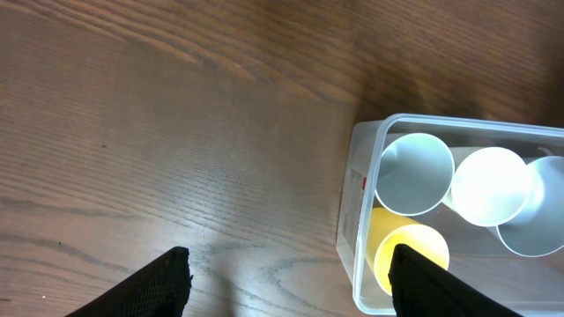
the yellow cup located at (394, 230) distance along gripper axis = 0.139 meters
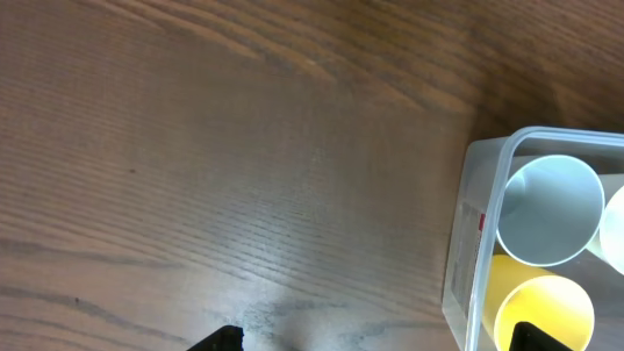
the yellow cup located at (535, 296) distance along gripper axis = 0.147 meters
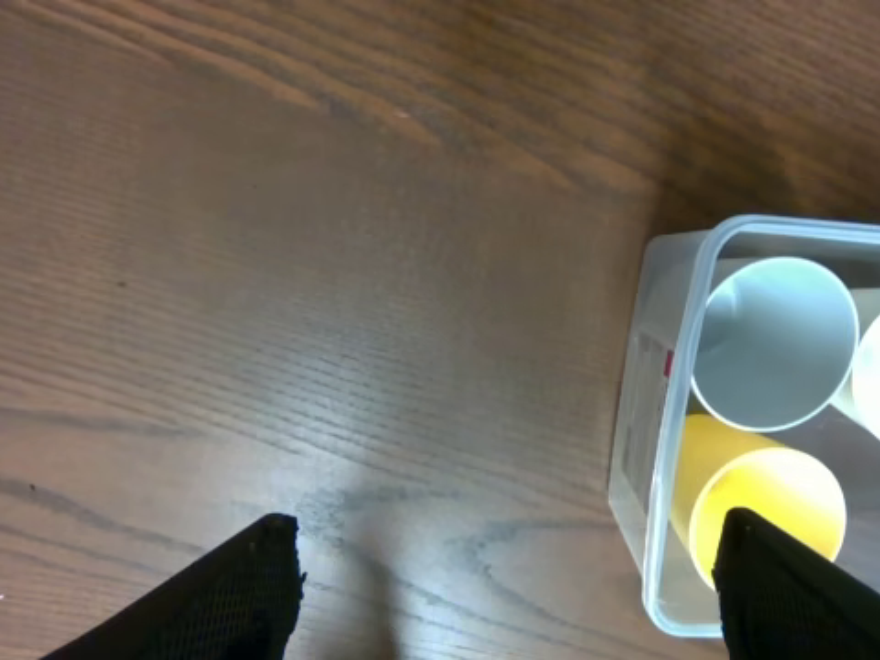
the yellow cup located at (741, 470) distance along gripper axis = 0.147 meters
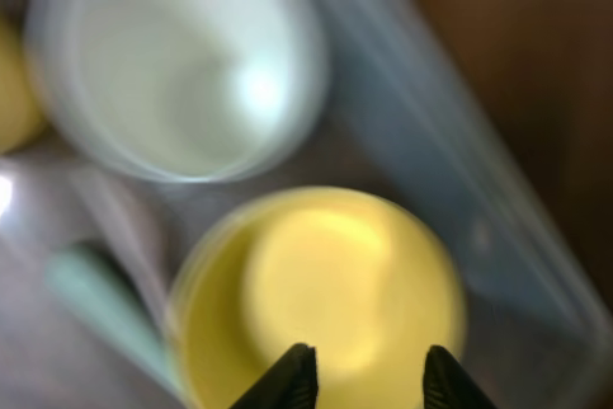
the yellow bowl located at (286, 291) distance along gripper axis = 0.107 meters
